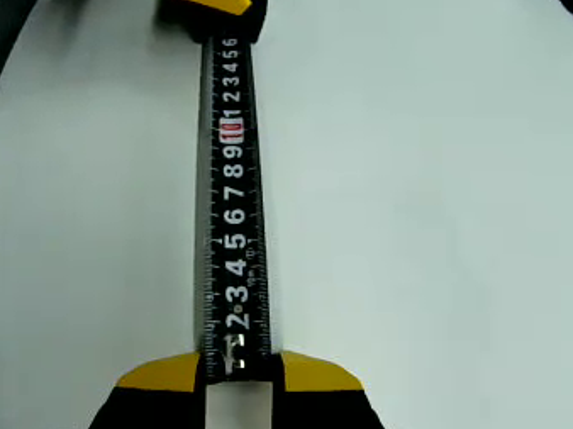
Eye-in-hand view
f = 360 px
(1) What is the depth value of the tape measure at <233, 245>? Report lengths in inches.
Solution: 4.9 inches
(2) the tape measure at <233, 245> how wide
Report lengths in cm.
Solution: 2.3 centimetres
